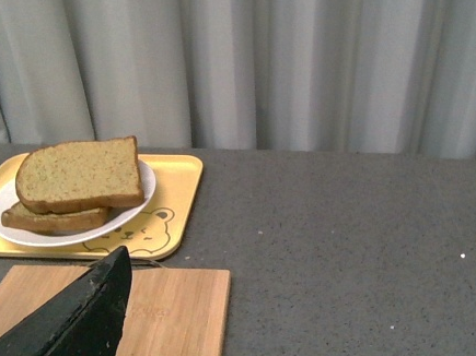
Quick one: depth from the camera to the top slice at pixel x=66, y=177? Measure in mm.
518

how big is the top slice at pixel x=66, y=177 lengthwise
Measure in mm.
144

